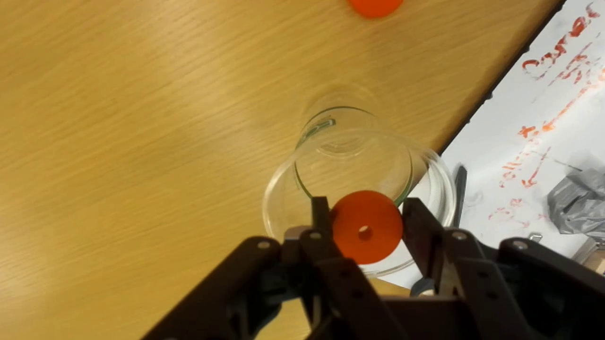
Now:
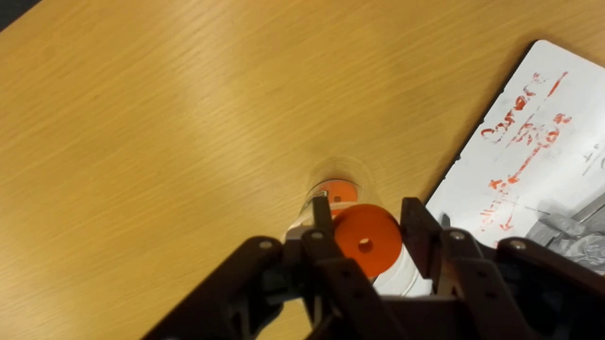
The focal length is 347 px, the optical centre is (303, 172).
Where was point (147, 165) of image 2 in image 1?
[95, 90]
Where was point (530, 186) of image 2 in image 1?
[566, 136]
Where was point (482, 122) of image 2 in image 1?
[526, 50]
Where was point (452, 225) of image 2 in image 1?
[468, 179]
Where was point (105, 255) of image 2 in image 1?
[50, 202]
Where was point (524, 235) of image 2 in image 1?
[547, 194]
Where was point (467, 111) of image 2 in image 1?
[509, 35]
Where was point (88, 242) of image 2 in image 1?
[28, 187]
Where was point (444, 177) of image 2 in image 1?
[468, 121]
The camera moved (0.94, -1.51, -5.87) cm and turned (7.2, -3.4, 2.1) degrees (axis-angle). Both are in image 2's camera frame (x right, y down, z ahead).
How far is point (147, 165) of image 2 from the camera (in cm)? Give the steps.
In image 1: (95, 90)
Lens distortion: small
With the camera's turn undone = (95, 90) rotated by (-7.2, 3.4, -2.1) degrees = (124, 144)
Parallax in x = 124 - 147 = -23 px
Pixels from centre = 124 - 303 = -179 px
Depth = (focal length * move right - pixels from centre * move ahead) / parallax = (347 * 0.94 - (-179) * (-5.87)) / (-23) = (326.18 - 1050.73) / (-23) = -724.55 / (-23) = 31.5 cm
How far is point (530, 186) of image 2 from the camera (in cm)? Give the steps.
In image 1: (566, 136)
Lens distortion: small
With the camera's turn undone = (566, 136) rotated by (-7.2, 3.4, -2.1) degrees = (597, 169)
Parallax in x = 597 - 530 = 67 px
Pixels from centre = 597 - 303 = 294 px
Depth = (focal length * move right - pixels from centre * move ahead) / parallax = (347 * 0.94 - 294 * (-5.87)) / 67 = (326.18 - (-1725.78)) / 67 = 2051.96 / 67 = 30.6 cm
